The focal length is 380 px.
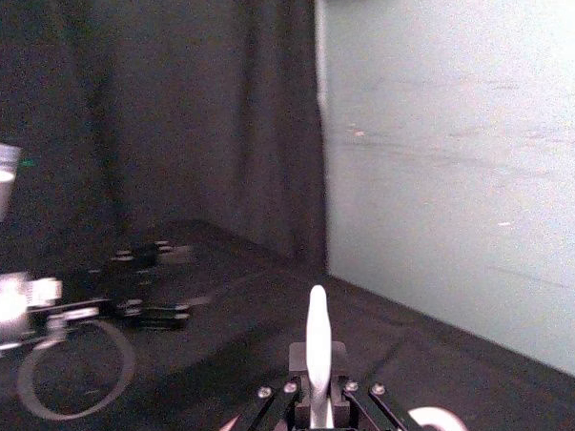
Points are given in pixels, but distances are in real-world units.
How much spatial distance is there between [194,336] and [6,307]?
0.714ft

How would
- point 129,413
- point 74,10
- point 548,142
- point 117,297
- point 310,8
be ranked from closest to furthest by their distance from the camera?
point 117,297
point 129,413
point 548,142
point 74,10
point 310,8

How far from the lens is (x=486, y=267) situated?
2.370 ft

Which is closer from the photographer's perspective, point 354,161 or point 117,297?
point 117,297

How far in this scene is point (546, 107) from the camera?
1.922 feet

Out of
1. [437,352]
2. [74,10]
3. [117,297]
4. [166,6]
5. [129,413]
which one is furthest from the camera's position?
[166,6]

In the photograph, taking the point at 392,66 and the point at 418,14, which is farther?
the point at 392,66

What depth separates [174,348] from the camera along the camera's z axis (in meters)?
0.457

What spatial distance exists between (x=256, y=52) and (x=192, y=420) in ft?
2.362

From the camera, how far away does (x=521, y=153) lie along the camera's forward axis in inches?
24.77

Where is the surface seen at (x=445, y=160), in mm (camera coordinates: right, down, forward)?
(308, -107, 724)

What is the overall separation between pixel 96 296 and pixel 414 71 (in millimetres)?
667

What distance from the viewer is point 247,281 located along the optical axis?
59.6 cm

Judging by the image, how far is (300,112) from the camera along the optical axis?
87.3 centimetres

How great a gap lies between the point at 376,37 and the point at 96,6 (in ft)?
1.736

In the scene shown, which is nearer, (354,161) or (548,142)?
(548,142)

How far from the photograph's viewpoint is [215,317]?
1.679 ft

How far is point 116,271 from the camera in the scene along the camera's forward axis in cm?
37.4

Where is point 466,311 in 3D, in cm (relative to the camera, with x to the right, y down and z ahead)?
(37.3, 20.0, 77.5)

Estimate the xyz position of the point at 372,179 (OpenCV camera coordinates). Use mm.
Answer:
(194, -82, 858)

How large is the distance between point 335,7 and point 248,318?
68.2 centimetres

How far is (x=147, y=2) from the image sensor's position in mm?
702

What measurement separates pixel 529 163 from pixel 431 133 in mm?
180
